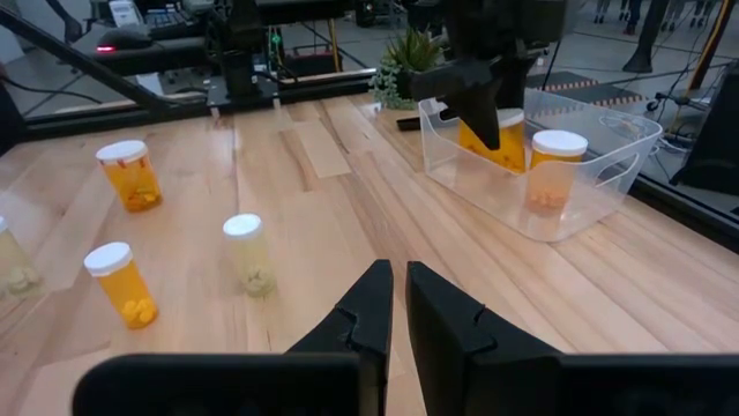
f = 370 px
With x counting up from the image's left edge, would assigning the small pale bottle at 243,227's x to the white cap at 111,255 by mistake give an x that is too small or too large? Answer: Too large.
Reading across the image the way English is read, which one comes earlier, the white cap at 111,255 or the small pale bottle at 243,227? Answer: The white cap.
